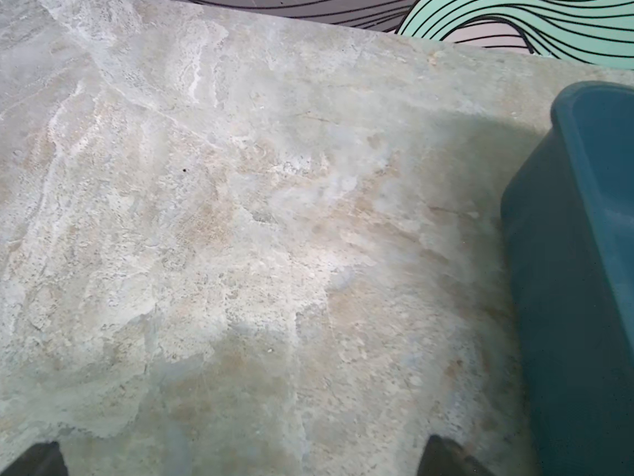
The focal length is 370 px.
Operator: How far from the camera would you say the surface at (588, 412) is?
Robot: about 15.0 cm
Operator: Looking at this photo, what's the depth of the surface at (422, 391)?
Robot: about 18.1 cm
Operator: I'd like to know which is nearer the camera: the surface at (110, 79) or the surface at (251, 5).
Robot: the surface at (110, 79)
Operator: Is the camera more than 80 cm away from the surface at (324, 35)? (yes/no)
Robot: no
Operator: From this vantage point, how far off is the surface at (49, 84)?
Robot: about 22.6 cm
Operator: Tell me the distance between the surface at (422, 391) and the surface at (324, 35).
Robot: about 28.9 cm
Operator: what depth is the surface at (527, 290) at
Robot: about 20.4 cm
